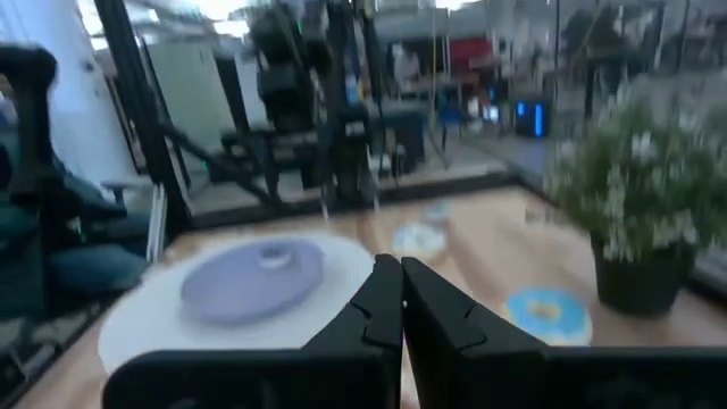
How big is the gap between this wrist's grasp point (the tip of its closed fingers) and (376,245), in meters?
0.49

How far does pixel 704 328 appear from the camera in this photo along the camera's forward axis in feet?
1.14

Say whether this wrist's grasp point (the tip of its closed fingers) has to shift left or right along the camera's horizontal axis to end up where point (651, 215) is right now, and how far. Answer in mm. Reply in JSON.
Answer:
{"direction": "right", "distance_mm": 221}

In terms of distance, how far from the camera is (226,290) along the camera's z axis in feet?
1.67

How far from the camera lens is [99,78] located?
10.346 ft

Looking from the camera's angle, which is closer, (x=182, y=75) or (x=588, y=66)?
(x=182, y=75)

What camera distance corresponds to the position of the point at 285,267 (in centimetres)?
54.5

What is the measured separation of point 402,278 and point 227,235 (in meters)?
0.69

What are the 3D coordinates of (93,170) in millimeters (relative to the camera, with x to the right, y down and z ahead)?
(-2263, -298, 3060)

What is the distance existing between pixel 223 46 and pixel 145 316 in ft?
10.48

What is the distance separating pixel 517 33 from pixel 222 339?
13.735ft

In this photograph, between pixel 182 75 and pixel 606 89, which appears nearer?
pixel 182 75

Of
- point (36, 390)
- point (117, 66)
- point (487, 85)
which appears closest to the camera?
point (36, 390)

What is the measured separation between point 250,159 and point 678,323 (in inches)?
19.30

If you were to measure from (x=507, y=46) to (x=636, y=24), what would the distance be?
3.561 ft

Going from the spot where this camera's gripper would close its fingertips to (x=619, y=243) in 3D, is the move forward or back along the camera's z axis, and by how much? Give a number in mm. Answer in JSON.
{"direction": "forward", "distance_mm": 188}

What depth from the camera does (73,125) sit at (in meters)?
2.92

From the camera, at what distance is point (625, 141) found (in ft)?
1.02

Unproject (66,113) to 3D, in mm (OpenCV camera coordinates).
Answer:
(-2346, -736, 2880)

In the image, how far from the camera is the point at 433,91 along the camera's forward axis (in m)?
4.04

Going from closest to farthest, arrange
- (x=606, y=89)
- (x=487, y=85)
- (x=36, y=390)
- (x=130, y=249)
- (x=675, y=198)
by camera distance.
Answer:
1. (x=675, y=198)
2. (x=36, y=390)
3. (x=130, y=249)
4. (x=606, y=89)
5. (x=487, y=85)

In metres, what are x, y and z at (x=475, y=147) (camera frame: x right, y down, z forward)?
(1.178, -0.634, 3.940)

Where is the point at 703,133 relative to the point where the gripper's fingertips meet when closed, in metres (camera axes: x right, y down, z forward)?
(0.255, -0.076, 0.178)

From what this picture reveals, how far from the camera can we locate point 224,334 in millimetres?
425

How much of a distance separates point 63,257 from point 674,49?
389.2 cm

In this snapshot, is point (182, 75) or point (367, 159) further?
point (182, 75)

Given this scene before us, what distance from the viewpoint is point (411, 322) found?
87mm
